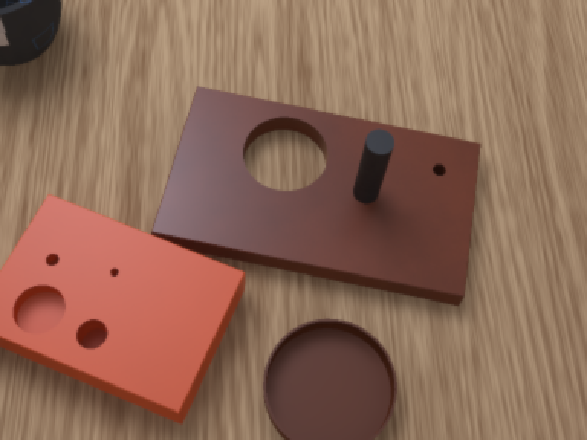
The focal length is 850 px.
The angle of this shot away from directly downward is 25 deg.
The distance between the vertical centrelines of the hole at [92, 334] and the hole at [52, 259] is 4 cm.
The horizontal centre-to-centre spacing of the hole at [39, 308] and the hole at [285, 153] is 14 cm.
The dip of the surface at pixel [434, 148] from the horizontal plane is 0 deg.
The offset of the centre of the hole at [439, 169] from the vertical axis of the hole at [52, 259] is 20 cm.
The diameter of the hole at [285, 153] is 4 cm.
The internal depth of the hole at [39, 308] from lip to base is 1 cm.
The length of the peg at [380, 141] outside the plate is 5 cm.
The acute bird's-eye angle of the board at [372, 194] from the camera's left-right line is 11 deg.
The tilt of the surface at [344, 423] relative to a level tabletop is 0 deg.
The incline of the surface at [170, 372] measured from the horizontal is 0 deg.
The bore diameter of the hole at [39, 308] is 2 cm.
